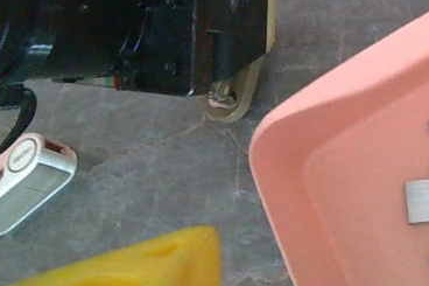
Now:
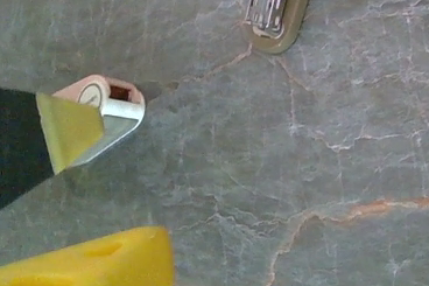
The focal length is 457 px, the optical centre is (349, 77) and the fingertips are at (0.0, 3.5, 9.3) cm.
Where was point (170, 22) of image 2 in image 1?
[129, 94]
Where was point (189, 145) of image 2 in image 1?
[130, 209]
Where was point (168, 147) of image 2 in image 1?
[107, 212]
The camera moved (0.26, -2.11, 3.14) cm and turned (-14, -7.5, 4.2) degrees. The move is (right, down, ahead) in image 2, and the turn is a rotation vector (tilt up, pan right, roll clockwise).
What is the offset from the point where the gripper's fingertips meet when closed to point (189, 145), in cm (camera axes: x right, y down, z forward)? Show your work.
Same point in image 1: (130, 209)
Lens distortion: small
With the camera's turn undone = (130, 209) rotated by (14, 7.5, -4.2) degrees = (212, 102)
Disparity in y = 102 - 145 = -43 px
Pixels from centre = 102 - 77 = 25 px
Depth = (focal length × move down - pixels from centre × move ahead) / disparity = (457 × (-2.11) - 25 × 3.14) / (-43) = (-964.27 - 78.5) / (-43) = -1042.77 / (-43) = 24.3 cm
Right of the camera = (x - centre x) × depth / focal length = (189 - 349) × 24.3 / 457 = -8.5 cm
Down from the camera = (y - centre y) × depth / focal length = (145 - 77) × 24.3 / 457 = 3.6 cm
Offset = (right, down, depth) - fingertips = (-8.5, 3.6, 24.3) - (0.0, 3.5, 9.3) = (-8.5, 0.1, 15.0) cm
Between the fingers? no
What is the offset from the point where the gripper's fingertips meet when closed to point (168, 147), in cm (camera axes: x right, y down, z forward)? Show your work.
Same point in image 1: (107, 212)
Lens distortion: small
With the camera's turn undone = (107, 212) rotated by (14, 7.5, -4.2) degrees = (193, 106)
Disparity in y = 106 - 147 = -41 px
Pixels from centre = 106 - 77 = 29 px
Depth = (focal length × move down - pixels from centre × move ahead) / disparity = (457 × (-2.11) - 29 × 3.14) / (-41) = (-964.27 - 91.06) / (-41) = -1055.33 / (-41) = 25.7 cm
Right of the camera = (x - centre x) × depth / focal length = (168 - 349) × 25.7 / 457 = -10.2 cm
Down from the camera = (y - centre y) × depth / focal length = (147 - 77) × 25.7 / 457 = 3.9 cm
Offset = (right, down, depth) - fingertips = (-10.2, 3.9, 25.7) - (0.0, 3.5, 9.3) = (-10.2, 0.4, 16.4) cm
Between the fingers? no
